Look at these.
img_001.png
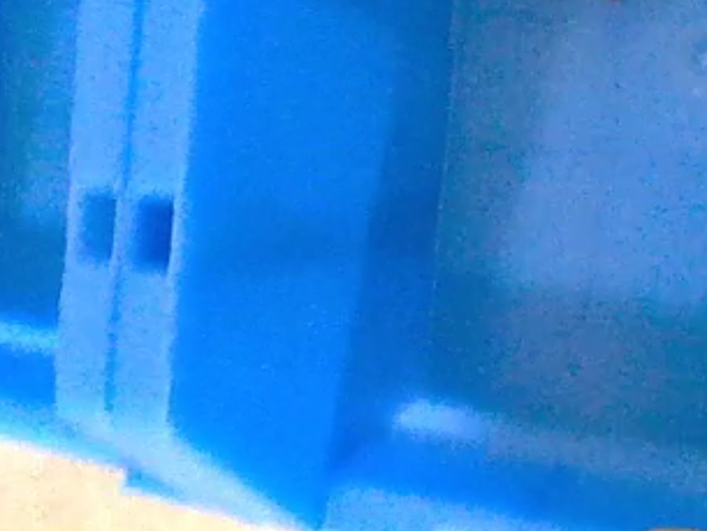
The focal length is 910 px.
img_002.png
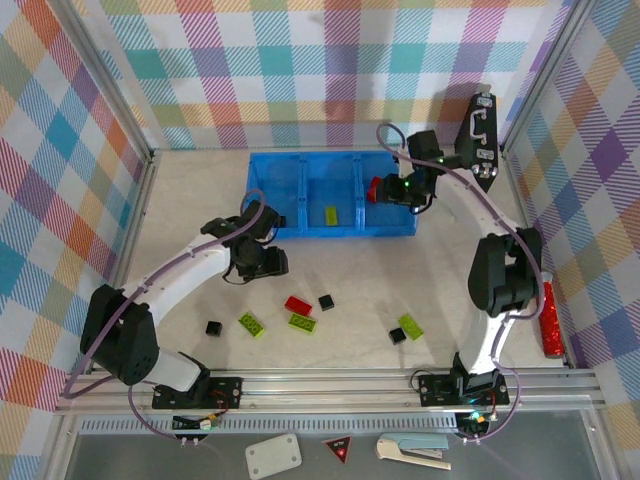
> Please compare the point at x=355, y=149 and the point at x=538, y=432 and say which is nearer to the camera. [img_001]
The point at x=355, y=149.
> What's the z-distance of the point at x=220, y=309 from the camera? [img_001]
Around 15.2 cm.
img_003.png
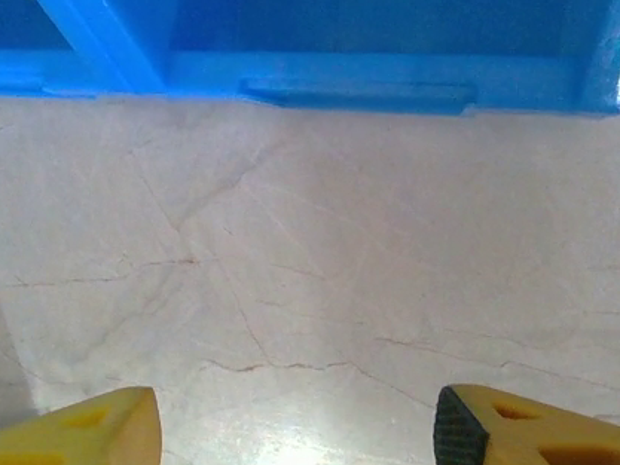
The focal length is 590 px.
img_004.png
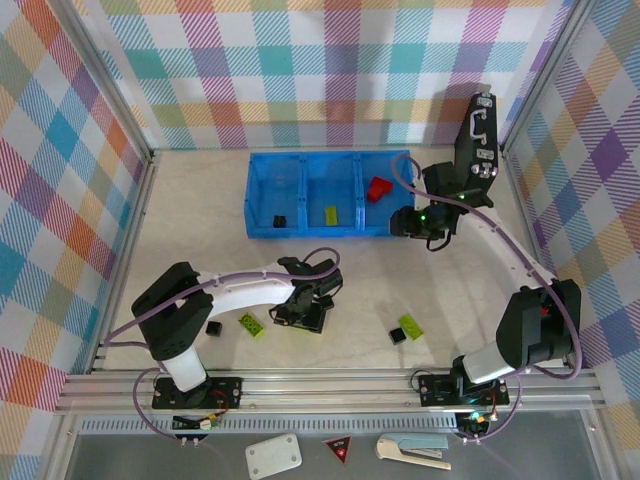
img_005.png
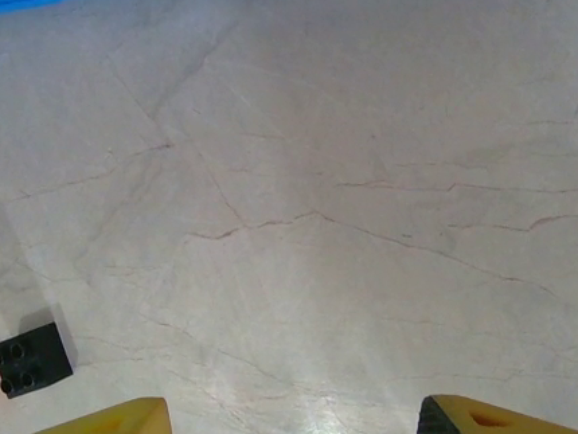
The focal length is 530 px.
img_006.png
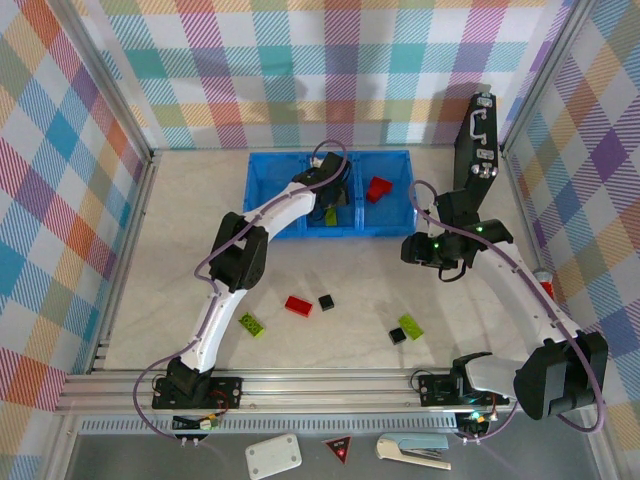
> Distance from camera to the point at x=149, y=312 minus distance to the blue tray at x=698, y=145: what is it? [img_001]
Around -6.6 cm.
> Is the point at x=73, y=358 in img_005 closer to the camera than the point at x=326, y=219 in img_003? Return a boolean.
False
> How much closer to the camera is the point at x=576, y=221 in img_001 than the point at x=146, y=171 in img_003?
4.2 cm.
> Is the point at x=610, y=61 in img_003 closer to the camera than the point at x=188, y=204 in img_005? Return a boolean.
True
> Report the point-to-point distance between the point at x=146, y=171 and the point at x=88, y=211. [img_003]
Around 3.8 cm.
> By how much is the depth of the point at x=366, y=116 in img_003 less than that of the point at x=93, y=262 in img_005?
5.2 cm.
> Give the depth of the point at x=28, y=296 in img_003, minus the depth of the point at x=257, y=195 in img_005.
4.2 cm.
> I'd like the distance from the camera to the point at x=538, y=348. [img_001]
Around 22.8 cm.
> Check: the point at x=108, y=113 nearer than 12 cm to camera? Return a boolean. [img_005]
False
